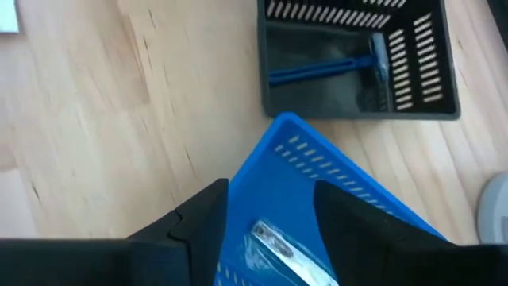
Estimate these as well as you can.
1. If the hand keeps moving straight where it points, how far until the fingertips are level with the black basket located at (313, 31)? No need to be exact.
Approximately 16 cm.
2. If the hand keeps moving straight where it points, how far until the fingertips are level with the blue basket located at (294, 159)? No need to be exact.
Approximately 8 cm.
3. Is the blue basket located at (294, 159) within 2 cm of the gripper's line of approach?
No.
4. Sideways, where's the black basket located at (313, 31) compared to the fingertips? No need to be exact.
4 cm to the right, roughly.
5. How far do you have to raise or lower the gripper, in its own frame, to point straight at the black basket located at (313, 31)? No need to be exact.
It's 7 cm up.
